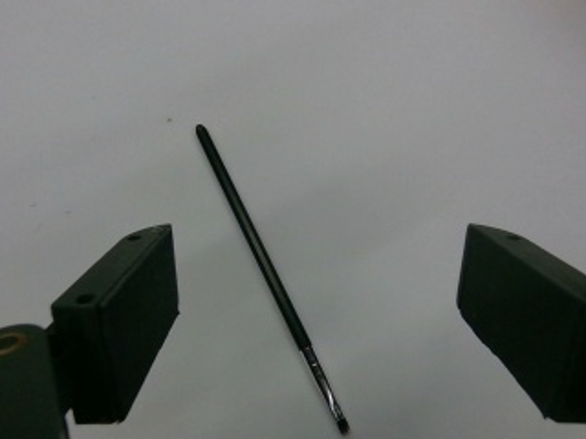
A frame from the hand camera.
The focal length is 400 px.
What is the distance between the camera and the spot at (557, 85) (millimetres)? Number only.
209

Is the spot at (99, 182) out past 90mm from the camera? Yes or no?
yes

Which is the closer of the two, the spot at (390, 397) or the spot at (273, 119)?
spot at (390, 397)

Camera-to-spot at (394, 101) range (millimetres)? Number only.
205

